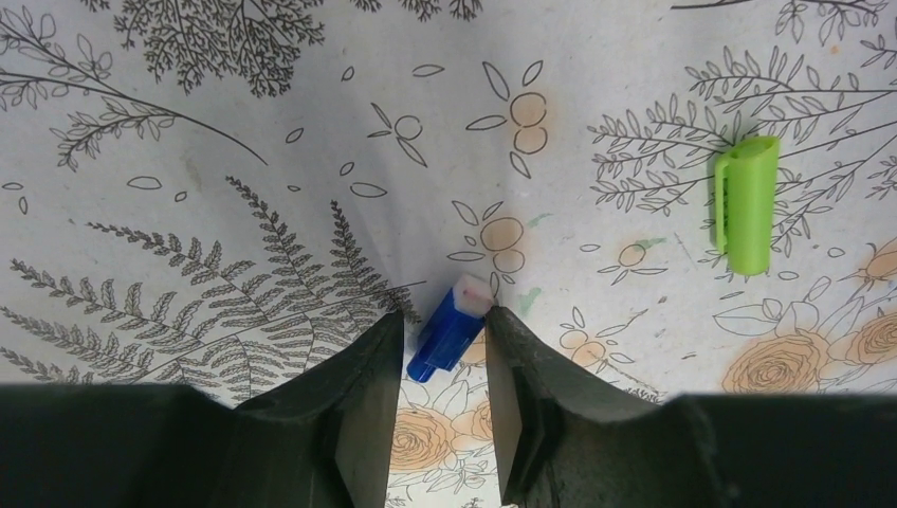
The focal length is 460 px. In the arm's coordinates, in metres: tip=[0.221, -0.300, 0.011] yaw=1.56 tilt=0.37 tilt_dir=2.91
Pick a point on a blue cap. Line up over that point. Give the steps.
Blue cap: at (449, 330)
Spot straight below the gripper: (444, 316)
Offset right in the image ≈ 0.001 m
Offset up in the image ≈ -0.002 m
Image right, in the arm's axes = (cos(yaw), sin(yaw)) = (cos(1.56), sin(1.56)) = (0.011, 1.000)
Image up, in the arm's axes = (-sin(yaw), cos(yaw)) = (-1.000, 0.011)
Move = offset right × image right + offset up × image up = 0.001 × (0.011, 1.000) + (-0.002) × (-1.000, 0.011) = (0.002, 0.001) m
New position = tip + move = (0.221, -0.300) + (0.002, 0.001) = (0.223, -0.299) m
Distance to move = √(0.002² + 0.001²) = 0.002 m
Lined up already (within 0.02 m)? 0.002 < 0.02, so yes
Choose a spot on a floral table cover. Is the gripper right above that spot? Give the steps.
Floral table cover: at (244, 116)
Spot straight below the gripper: (444, 316)
Offset right in the image ≈ -0.051 m
Offset up in the image ≈ 0.064 m
Image right, in the arm's axes = (cos(yaw), sin(yaw)) = (cos(1.56), sin(1.56)) = (0.011, 1.000)
Image up, in the arm's axes = (-sin(yaw), cos(yaw)) = (-1.000, 0.011)
Move = offset right × image right + offset up × image up = -0.051 × (0.011, 1.000) + 0.064 × (-1.000, 0.011) = (-0.065, -0.050) m
New position = tip + move = (0.221, -0.300) + (-0.065, -0.050) = (0.156, -0.350) m
Distance to move = √((-0.065)² + (-0.050)²) = 0.082 m
Lined up (within 0.02 m)? 0.082 ≥ 0.02, so no
